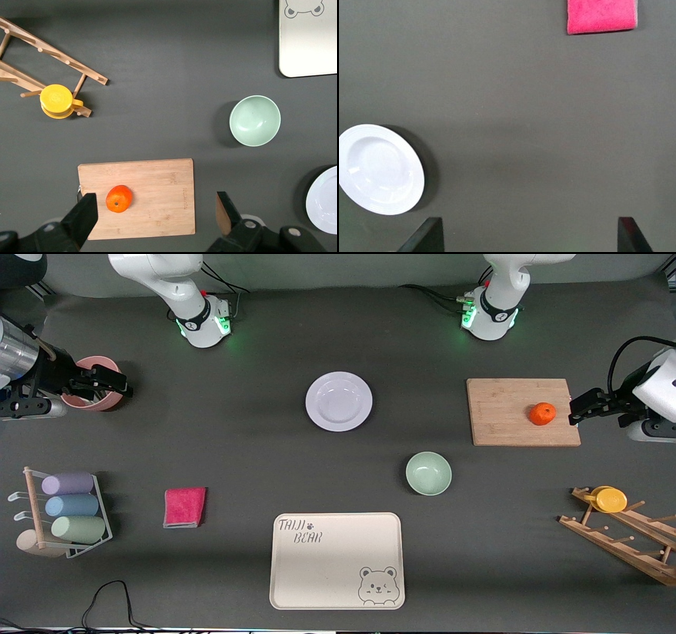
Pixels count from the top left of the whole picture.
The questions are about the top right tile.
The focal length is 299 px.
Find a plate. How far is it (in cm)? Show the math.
Pixel: (377, 168)
Endpoints: (342, 133), (413, 205)
Size in pixels = √((413 − 342)² + (205 − 133)²) = 101 px
Real size ≈ 22.1 cm
Distance from the camera = focal length × real size / size in pixels = 299 × 22.1 / 101 = 65.4 cm
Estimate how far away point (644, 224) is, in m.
0.627
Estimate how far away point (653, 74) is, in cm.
54.1
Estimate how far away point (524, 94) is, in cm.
58.8
